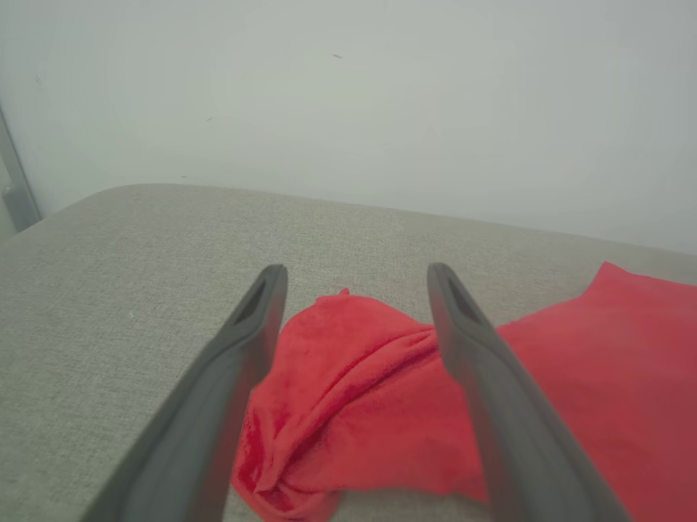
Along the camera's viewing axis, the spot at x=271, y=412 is 0.191m out.
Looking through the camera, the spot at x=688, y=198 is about 0.552m away.
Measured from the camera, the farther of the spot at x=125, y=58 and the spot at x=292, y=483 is the spot at x=125, y=58.
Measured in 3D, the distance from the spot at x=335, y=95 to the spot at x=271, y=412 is 0.493m.
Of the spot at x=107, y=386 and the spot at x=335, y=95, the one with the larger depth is the spot at x=335, y=95.
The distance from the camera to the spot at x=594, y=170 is 0.552m.
